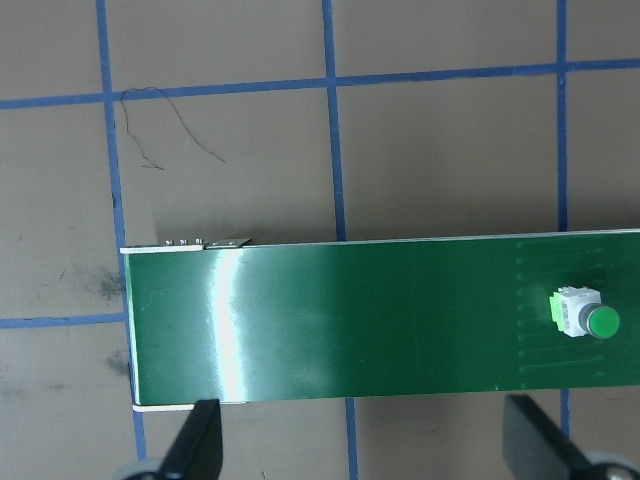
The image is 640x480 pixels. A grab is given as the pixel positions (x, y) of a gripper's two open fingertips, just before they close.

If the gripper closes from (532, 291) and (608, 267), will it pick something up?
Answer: No

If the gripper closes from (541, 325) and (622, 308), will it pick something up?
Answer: Yes

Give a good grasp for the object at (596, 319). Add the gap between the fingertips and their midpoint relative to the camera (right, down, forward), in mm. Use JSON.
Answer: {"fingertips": [[564, 346], [596, 279]], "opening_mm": 66, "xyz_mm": [228, 68, 414]}

